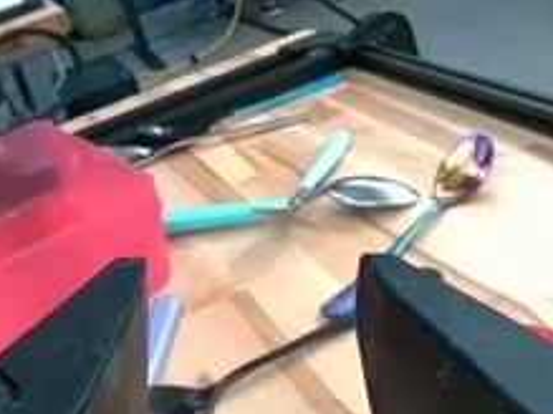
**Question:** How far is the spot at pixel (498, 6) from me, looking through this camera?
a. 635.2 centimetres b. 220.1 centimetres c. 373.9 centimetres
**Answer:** c

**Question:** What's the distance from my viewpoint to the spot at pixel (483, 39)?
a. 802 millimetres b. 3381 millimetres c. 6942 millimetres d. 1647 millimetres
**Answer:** b

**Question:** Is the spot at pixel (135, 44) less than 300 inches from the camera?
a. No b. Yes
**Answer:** b

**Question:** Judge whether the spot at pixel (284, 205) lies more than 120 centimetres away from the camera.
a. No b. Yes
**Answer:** a

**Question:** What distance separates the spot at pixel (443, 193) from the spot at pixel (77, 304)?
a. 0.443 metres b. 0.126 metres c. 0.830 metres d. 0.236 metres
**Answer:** a

